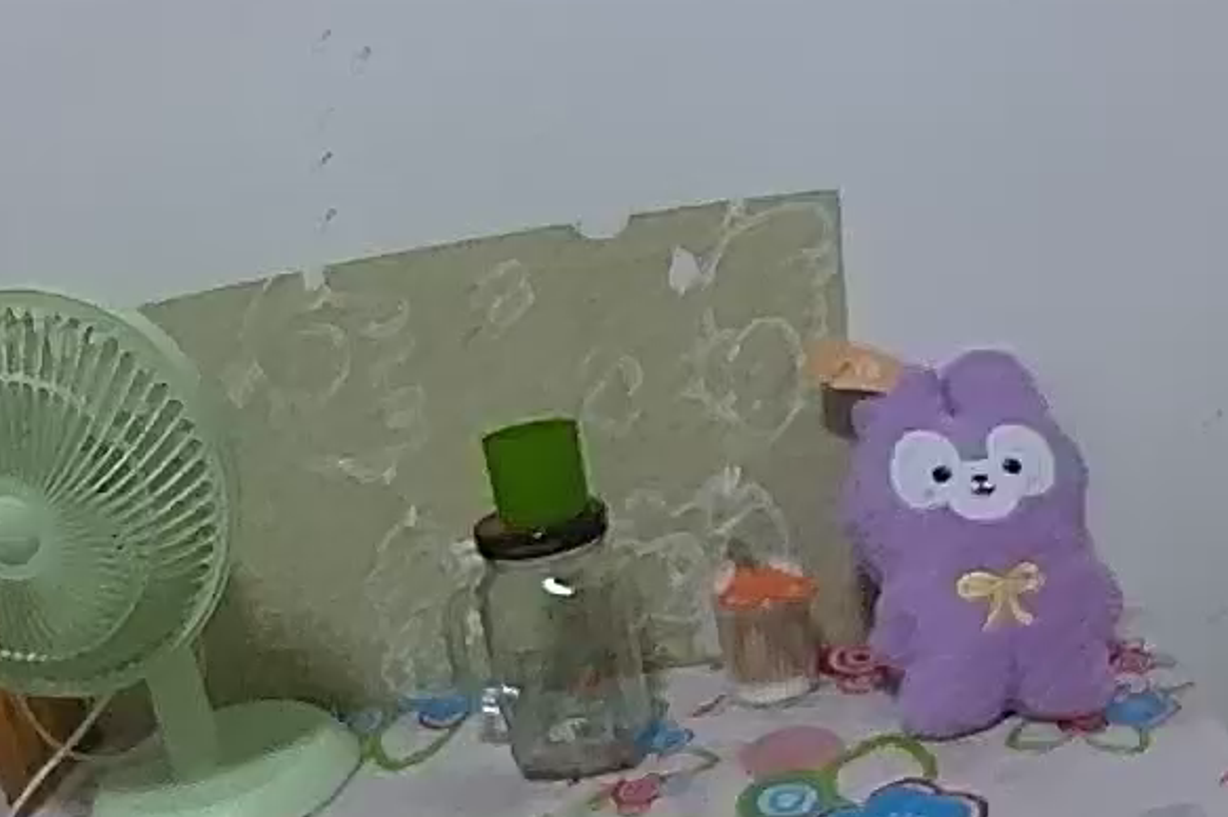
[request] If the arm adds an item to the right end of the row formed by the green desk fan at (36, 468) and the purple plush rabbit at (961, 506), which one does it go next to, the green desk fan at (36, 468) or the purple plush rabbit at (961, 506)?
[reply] The purple plush rabbit.
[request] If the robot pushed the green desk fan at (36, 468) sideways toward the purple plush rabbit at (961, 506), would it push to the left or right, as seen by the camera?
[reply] Right.
